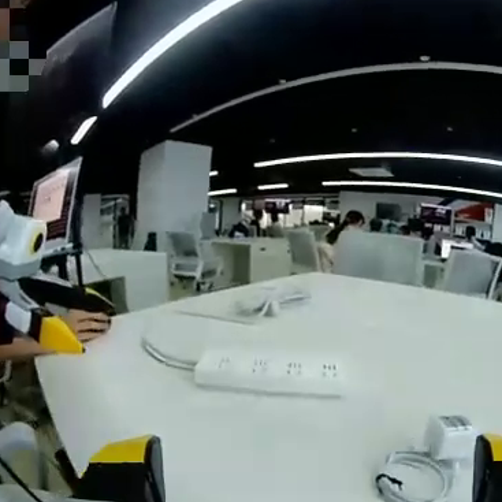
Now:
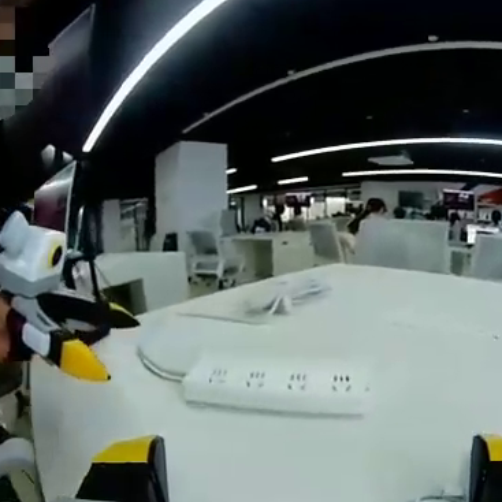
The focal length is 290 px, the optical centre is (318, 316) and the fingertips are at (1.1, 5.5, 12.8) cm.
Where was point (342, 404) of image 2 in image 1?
[328, 387]
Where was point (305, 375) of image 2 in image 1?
[301, 364]
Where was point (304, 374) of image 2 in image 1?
[299, 362]
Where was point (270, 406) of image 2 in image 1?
[271, 388]
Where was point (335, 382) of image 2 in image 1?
[325, 369]
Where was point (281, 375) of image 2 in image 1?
[281, 363]
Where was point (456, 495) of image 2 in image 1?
[423, 451]
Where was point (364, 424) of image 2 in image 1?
[346, 403]
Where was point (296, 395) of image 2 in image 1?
[291, 380]
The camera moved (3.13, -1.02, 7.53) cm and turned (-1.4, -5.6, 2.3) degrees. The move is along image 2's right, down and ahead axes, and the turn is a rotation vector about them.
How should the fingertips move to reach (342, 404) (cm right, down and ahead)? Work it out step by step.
In image 1: (328, 387)
Lens distortion: too large to triangulate
Depth ≈ 28.4 cm
Right of the camera ≈ 2.4 cm
Down from the camera ≈ 8.9 cm
Offset = (right, down, depth) - fingertips = (2.4, 8.9, 28.4) - (1.1, 5.5, 12.8) = (1.3, 3.4, 15.6) cm
Would closing now pinch that exact spot? no
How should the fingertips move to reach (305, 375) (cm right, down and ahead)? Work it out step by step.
In image 1: (301, 364)
Lens distortion: small
With the camera's turn undone = (301, 364) rotated by (1.4, 5.6, -2.3) degrees = (331, 357)
Disparity in x = 331 - 305 = 26 px
Pixels from centre = 331 - 318 = 13 px
Depth = (focal length × move right - pixels from centre × move ahead) / disparity = (290 × 3.13 - 13 × 7.53) / 26 = (907.7 - 97.89) / 26 = 809.81 / 26 = 31.1 cm
Right of the camera = (x - centre x) × depth / focal length = (305 - 318) × 31.1 / 290 = -1.4 cm
Down from the camera = (y - centre y) × depth / focal length = (375 - 316) × 31.1 / 290 = 6.3 cm
Offset = (right, down, depth) - fingertips = (-1.4, 6.3, 31.1) - (1.1, 5.5, 12.8) = (-2.5, 0.8, 18.3) cm
Would closing now pinch that exact spot? no
